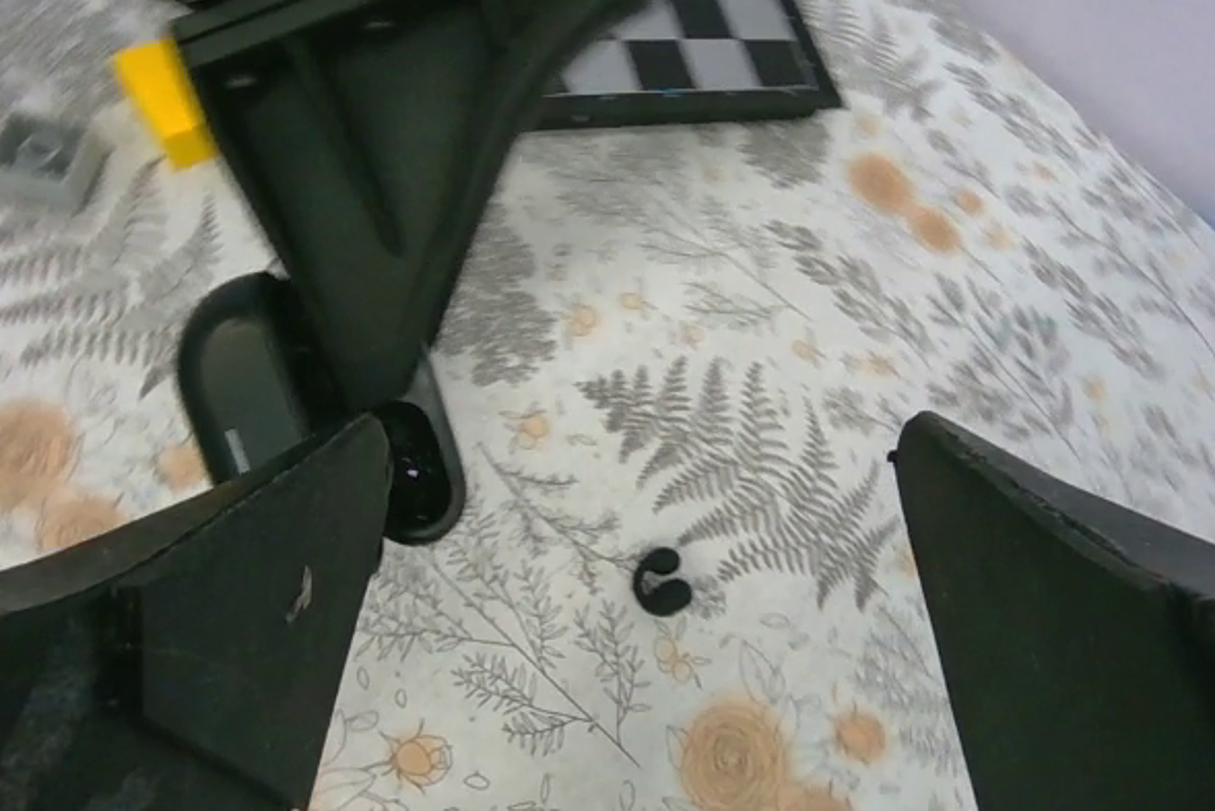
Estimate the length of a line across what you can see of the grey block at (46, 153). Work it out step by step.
Real size ≈ 3.4 cm
Edge pixels: (31, 200), (57, 122)
Apparent size = √((57 − 31)² + (200 − 122)²) = 82 px
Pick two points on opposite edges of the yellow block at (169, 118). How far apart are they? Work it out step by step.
Real size ≈ 5.6 cm
Edge pixels: (140, 46), (189, 166)
Apparent size = √((189 − 140)² + (166 − 46)²) = 130 px
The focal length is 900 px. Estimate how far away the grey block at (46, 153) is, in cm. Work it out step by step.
Distance from the camera = focal length × real size / apparent size = 900 × 3.4 / 82 = 37.3 cm
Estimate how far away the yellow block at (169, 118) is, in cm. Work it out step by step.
Distance from the camera = focal length × real size / apparent size = 900 × 5.6 / 130 = 38.8 cm
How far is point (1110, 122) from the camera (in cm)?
58.6
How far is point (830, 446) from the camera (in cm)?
41.8
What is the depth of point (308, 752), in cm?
11.6
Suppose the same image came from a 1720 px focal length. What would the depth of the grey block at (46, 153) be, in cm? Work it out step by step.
Distance from the camera = focal length × real size / apparent size = 1720 × 3.4 / 82 = 71.3 cm
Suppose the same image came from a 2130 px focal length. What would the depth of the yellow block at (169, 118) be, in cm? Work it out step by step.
Distance from the camera = focal length × real size / apparent size = 2130 × 5.6 / 130 = 91.8 cm
